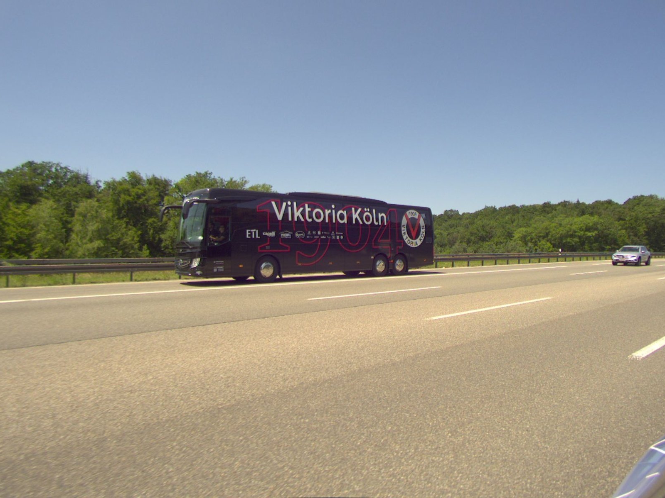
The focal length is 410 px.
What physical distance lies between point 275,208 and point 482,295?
8.12 m

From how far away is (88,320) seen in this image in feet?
25.7

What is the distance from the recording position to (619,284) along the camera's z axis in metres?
16.2

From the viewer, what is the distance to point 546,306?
33.7ft

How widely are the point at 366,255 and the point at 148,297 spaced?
1012 cm

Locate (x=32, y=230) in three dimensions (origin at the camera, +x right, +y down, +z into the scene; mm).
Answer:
(-31169, -1799, 42760)

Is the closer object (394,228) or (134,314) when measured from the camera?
(134,314)

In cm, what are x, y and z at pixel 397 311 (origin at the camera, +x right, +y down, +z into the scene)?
(146, 134, 931)

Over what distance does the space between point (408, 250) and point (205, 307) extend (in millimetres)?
13157

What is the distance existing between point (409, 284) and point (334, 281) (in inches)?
114

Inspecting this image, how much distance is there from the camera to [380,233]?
19.3m

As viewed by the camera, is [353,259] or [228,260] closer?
[228,260]

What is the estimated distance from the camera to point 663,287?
50.8 feet

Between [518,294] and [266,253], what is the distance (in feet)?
28.8

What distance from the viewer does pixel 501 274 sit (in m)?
21.1

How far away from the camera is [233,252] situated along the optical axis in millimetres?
14700

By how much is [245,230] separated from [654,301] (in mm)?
12828

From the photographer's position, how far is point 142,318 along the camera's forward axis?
7945mm

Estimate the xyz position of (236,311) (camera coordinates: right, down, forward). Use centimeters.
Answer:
(-206, 129, 887)

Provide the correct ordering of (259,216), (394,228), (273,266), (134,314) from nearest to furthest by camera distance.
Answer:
(134,314) < (273,266) < (259,216) < (394,228)

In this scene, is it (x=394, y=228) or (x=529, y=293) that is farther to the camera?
(x=394, y=228)

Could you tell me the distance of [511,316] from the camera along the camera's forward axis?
872cm

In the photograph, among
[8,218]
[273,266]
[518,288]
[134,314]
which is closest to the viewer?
[134,314]
